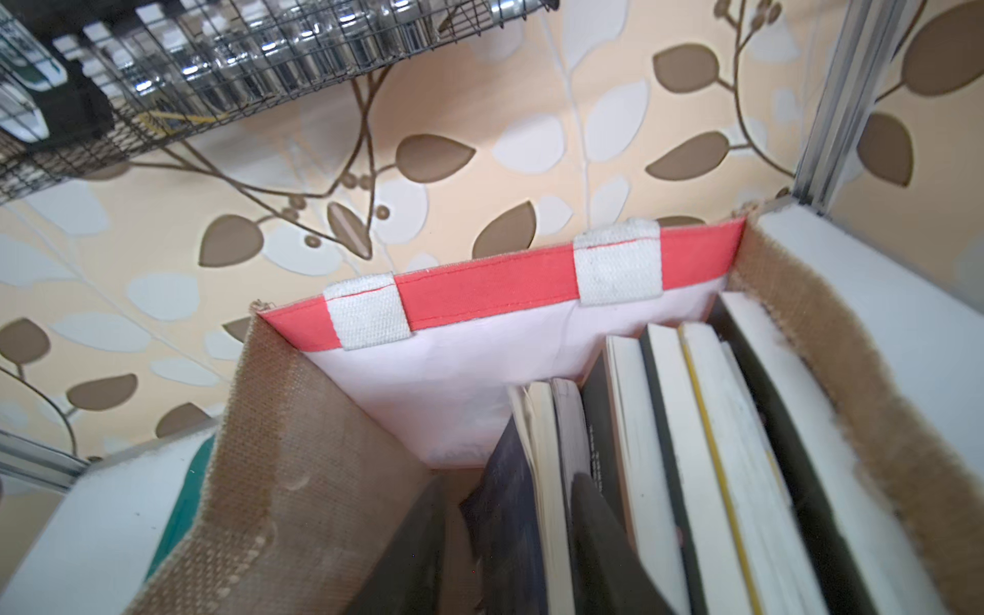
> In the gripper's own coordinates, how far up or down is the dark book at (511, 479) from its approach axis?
The gripper should go 9.2 centimetres down.
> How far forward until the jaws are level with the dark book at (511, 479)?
Roughly 7.6 centimetres ahead of the tips.
